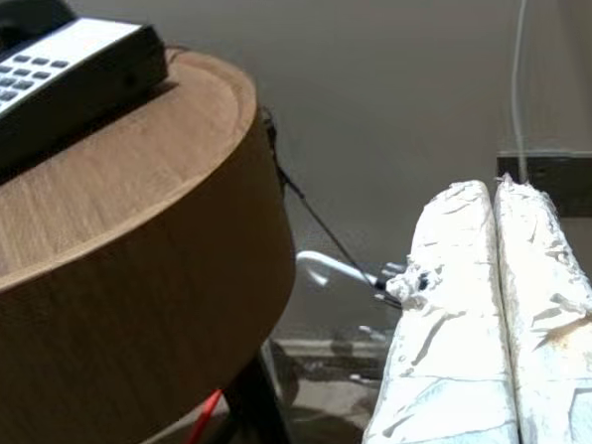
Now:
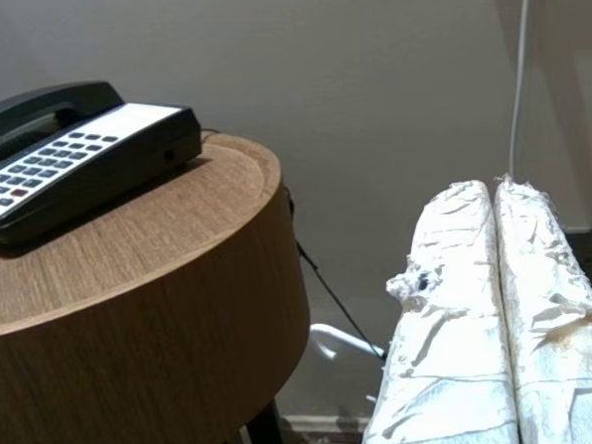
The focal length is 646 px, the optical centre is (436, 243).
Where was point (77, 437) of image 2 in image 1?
[43, 409]
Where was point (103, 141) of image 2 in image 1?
[52, 67]
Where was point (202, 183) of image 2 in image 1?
[169, 113]
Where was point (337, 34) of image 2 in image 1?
out of view
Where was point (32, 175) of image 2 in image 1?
out of view
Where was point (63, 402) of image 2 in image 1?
[21, 376]
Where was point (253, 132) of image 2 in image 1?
[228, 46]
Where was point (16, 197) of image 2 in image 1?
out of view
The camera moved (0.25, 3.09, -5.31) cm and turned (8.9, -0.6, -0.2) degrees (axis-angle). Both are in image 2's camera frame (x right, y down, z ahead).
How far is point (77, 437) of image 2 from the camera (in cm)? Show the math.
Same point in image 1: (43, 409)
Lens distortion: small
With the camera's turn undone = (43, 409) rotated by (-8.9, 0.6, 0.2) degrees = (30, 518)
Shift in y = 518 - 437 = 81 px
Pixels from centre = 518 - 243 = 275 px
Depth = (focal length × move down - pixels from centre × move ahead) / shift = (646 × 3.09 - 275 × (-5.31)) / 81 = (1996.14 - (-1460.25)) / 81 = 3456.39 / 81 = 42.7 cm
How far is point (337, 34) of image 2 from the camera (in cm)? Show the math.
Same point in image 1: out of view, so can't triangulate
Depth ≈ 75.7 cm
